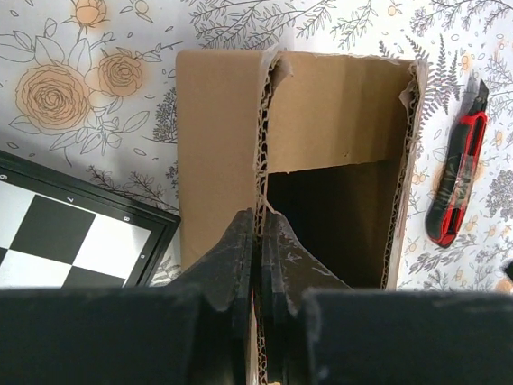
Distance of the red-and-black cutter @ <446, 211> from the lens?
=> approximately 39.4 cm
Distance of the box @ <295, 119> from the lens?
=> approximately 15.9 cm
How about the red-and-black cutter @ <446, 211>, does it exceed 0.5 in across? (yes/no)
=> yes
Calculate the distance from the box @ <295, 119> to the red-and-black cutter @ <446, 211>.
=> approximately 29.6 cm
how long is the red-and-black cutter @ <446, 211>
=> approximately 16.6 cm
